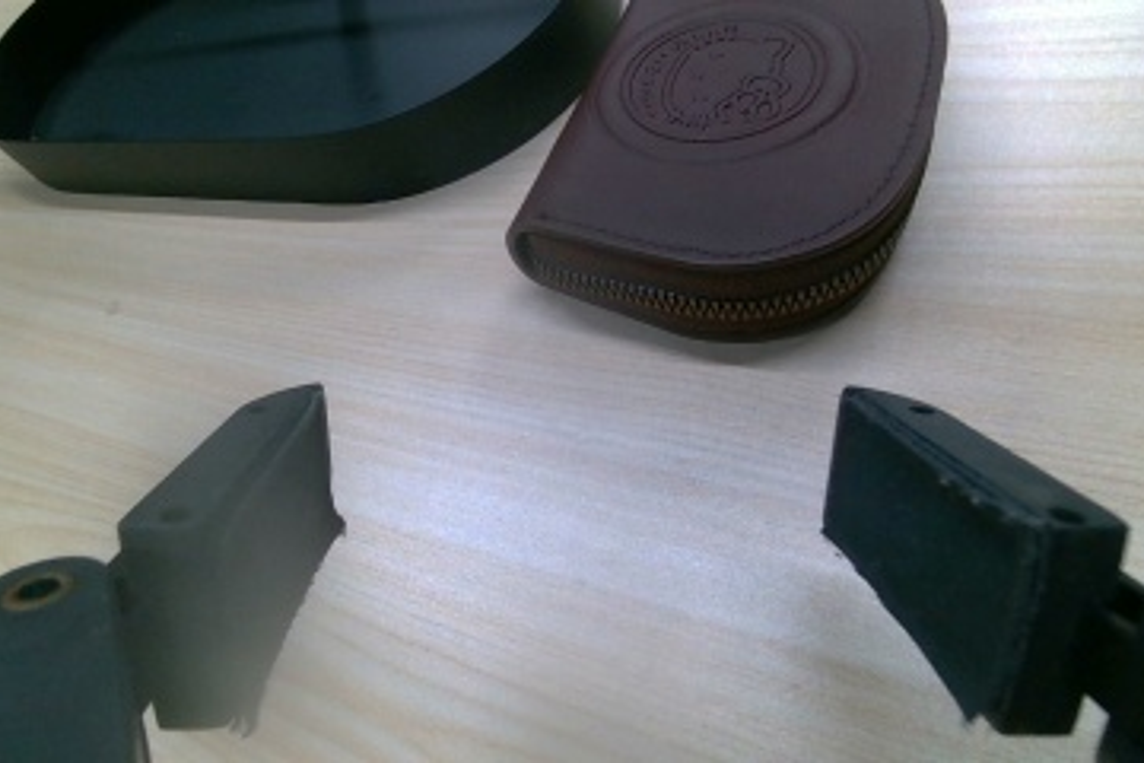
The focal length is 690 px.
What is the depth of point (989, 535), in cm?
6.7
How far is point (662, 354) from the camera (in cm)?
16.4
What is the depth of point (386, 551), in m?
0.160
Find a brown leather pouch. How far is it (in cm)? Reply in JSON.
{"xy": [713, 217], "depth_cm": 14.7}
